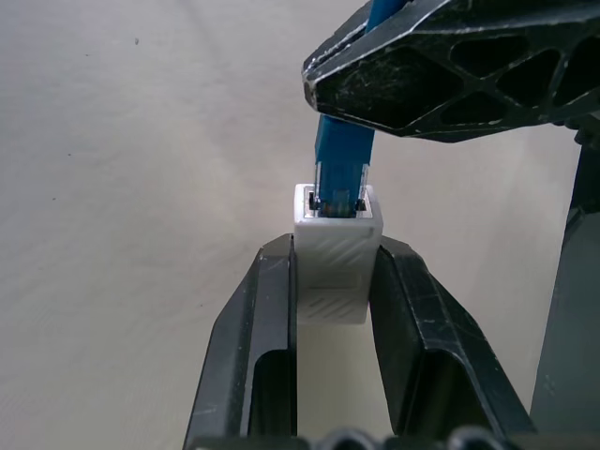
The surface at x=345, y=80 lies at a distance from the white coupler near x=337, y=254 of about 0.04 meters.
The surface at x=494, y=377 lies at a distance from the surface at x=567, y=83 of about 0.05 meters.
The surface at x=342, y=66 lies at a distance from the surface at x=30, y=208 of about 0.08 meters.
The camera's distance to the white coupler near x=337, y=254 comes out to 0.09 meters.
